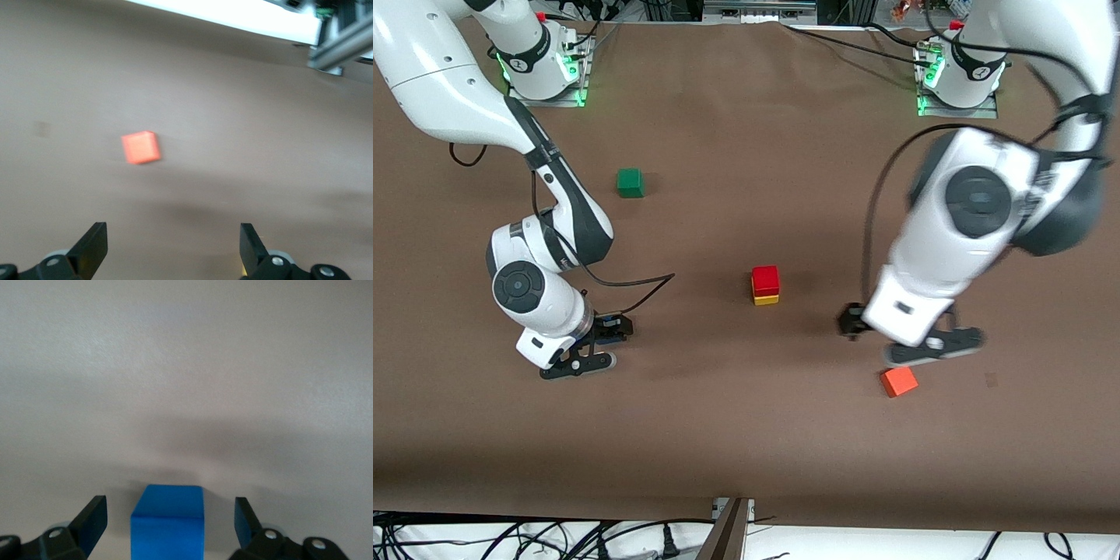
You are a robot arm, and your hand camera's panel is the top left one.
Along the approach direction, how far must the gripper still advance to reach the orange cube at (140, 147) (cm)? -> 23.3 centimeters
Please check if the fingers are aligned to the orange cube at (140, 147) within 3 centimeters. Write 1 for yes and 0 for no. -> 0
